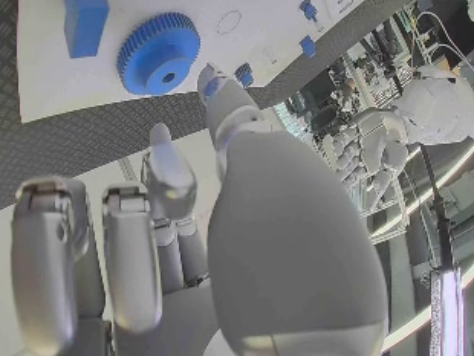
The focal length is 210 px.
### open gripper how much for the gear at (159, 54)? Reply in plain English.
Somewhere near 2 inches.

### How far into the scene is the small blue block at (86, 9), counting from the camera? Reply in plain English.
It's about 2 inches away.

